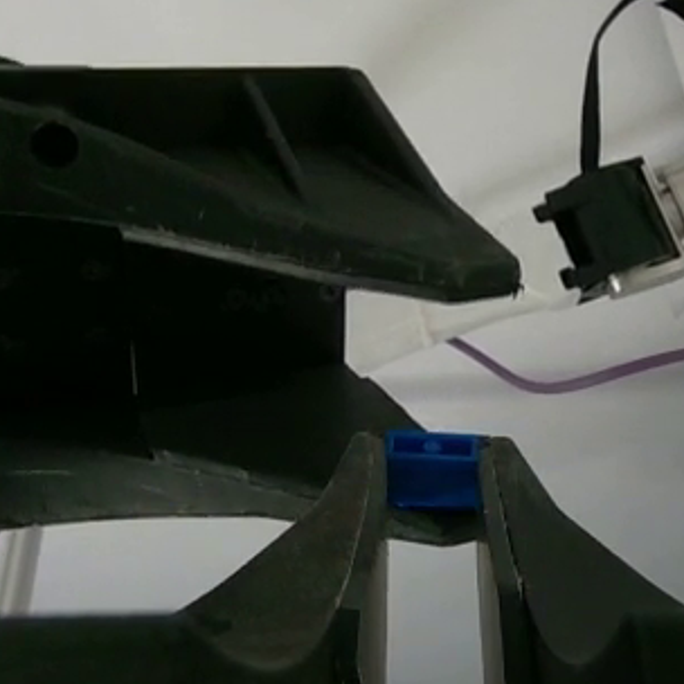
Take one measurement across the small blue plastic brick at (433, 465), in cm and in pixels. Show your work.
Real span ≈ 1.2 cm
Edges: (433, 433), (433, 509)
Span in the image = 509 − 433 = 76 px
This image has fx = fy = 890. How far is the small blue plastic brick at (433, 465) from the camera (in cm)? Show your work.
Distance = focal length × real span / span in the image = 890 × 1.2 / 76 = 14.1 cm
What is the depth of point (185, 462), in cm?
16.3
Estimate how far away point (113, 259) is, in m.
0.19
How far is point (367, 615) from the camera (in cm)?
7.7
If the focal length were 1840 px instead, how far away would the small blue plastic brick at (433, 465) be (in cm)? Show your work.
Distance = focal length × real span / span in the image = 1840 × 1.2 / 76 = 29.1 cm
